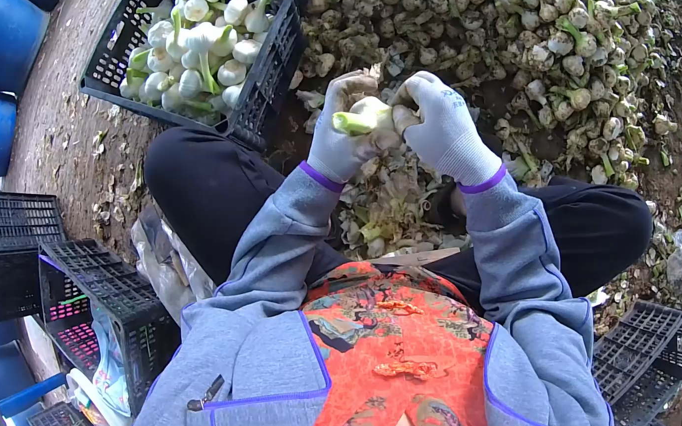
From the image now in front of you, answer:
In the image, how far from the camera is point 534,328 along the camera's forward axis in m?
0.259

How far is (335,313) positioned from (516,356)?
17.7 centimetres

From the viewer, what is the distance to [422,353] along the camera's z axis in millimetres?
236

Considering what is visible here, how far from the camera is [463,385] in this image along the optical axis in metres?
0.200

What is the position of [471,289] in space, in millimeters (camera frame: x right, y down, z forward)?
(187, 115, 406)

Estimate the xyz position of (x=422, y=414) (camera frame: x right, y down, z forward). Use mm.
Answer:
(52, 144, 176)

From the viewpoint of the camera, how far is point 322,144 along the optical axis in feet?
1.117

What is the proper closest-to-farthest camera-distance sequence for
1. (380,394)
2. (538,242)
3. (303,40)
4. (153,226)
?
(380,394) → (538,242) → (303,40) → (153,226)

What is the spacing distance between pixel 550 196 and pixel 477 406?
1.247 feet

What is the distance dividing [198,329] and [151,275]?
0.534 metres

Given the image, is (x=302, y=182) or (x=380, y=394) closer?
(x=380, y=394)

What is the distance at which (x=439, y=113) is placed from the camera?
286mm

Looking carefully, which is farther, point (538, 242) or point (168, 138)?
point (168, 138)

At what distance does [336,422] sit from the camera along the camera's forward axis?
171 millimetres

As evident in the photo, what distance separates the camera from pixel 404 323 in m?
0.270

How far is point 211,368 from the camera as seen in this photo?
0.700 ft

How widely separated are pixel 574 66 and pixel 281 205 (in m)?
0.688

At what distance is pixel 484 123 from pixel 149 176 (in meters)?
0.758

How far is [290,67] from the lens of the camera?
662 mm

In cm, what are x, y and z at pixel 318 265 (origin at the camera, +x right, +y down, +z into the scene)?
(-3.5, 8.0, 46.3)

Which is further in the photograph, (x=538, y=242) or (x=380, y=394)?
(x=538, y=242)

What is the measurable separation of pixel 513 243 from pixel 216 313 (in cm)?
33.7

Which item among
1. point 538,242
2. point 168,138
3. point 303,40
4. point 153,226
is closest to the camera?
point 538,242
